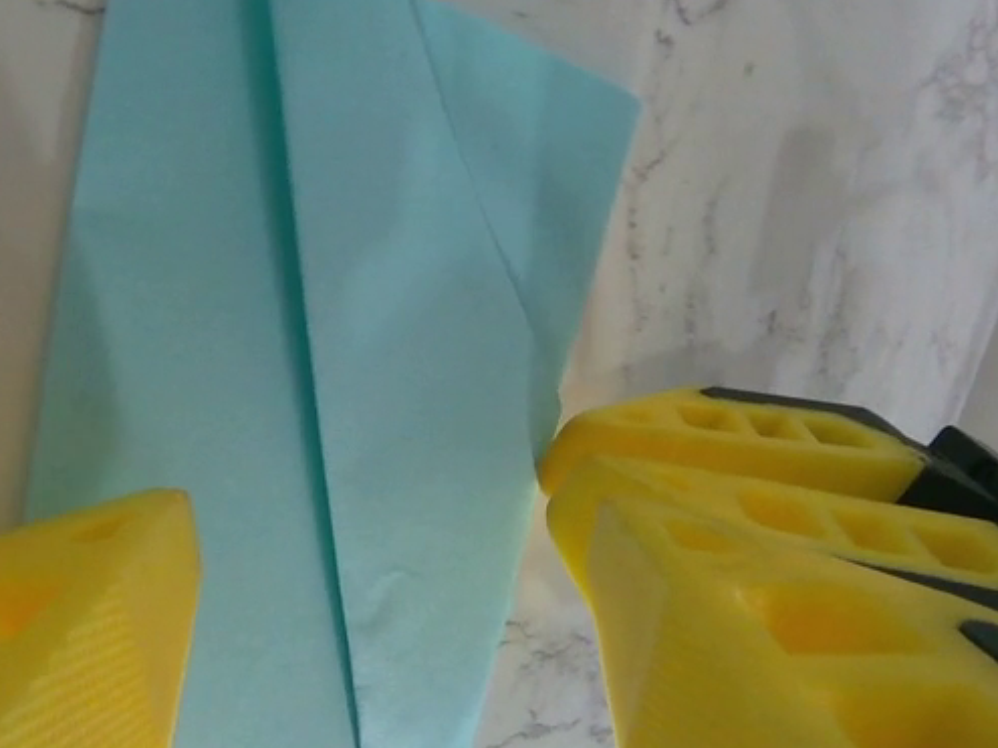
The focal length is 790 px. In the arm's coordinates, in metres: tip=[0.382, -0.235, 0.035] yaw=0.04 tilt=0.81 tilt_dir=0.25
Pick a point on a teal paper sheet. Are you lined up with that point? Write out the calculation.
Teal paper sheet: pixel (351, 422)
Where the gripper would land if lowered vertically: (288, 466)
Offset right in the image ~ 0.011 m
Offset up in the image ~ 0.004 m
Image right, in the arm's axes = (cos(yaw), sin(yaw)) = (cos(0.04), sin(0.04)) = (0.999, 0.040)
Image up, in the arm's axes = (-sin(yaw), cos(yaw)) = (-0.040, 0.999)
Move = offset right * image right + offset up * image up = 0.011 * (0.999, 0.040) + 0.004 * (-0.040, 0.999) = (0.011, 0.004) m
New position = tip + move = (0.382, -0.235) + (0.011, 0.004) = (0.393, -0.231) m
Distance to move = sqrt(0.011**2 + 0.004**2) = 0.012 m
Lined up (within 0.02 m)? 0.012 < 0.02, so yes
